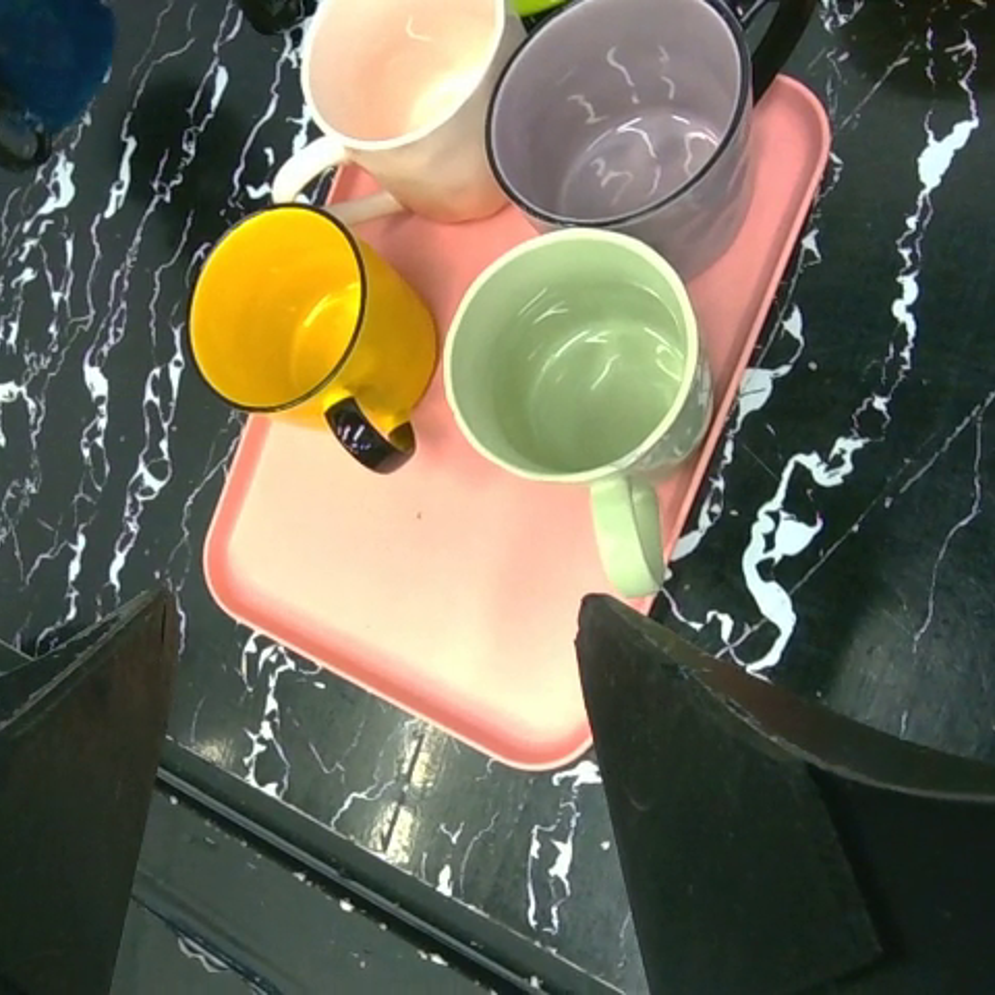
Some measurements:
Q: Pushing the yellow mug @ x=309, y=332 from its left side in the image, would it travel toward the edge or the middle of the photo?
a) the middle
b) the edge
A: a
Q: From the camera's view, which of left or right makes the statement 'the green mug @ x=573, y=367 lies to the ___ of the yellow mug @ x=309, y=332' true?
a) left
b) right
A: b
